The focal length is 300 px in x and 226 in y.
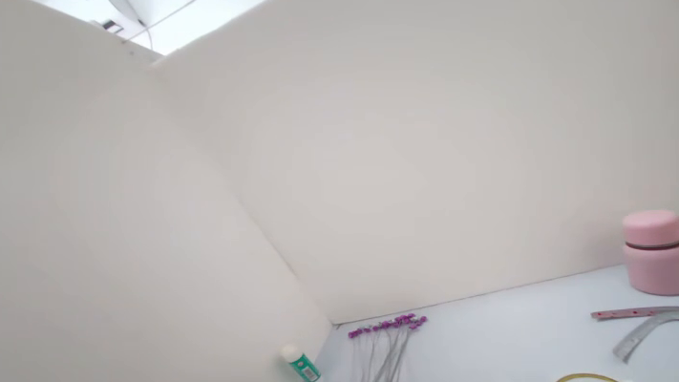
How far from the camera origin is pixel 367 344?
20.00 inches

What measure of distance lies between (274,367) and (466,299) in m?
0.397

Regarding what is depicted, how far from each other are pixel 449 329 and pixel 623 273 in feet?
1.152

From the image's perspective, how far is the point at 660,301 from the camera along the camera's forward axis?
0.354m

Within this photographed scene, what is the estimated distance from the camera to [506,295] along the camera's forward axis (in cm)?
50.4

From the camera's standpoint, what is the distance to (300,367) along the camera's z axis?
431 mm

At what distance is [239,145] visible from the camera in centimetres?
56.2

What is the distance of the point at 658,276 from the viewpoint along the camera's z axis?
0.368 metres

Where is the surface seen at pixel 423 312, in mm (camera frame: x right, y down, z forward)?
(169, 326, 538)

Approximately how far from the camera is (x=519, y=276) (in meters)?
0.530

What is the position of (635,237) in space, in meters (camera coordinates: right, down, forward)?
(0.443, 0.087, 0.384)

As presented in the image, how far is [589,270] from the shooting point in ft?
1.661

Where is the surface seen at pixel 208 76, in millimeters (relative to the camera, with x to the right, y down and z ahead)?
(-203, -234, 572)

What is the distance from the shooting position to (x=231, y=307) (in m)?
0.505

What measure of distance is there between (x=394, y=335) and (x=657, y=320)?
40.8 centimetres
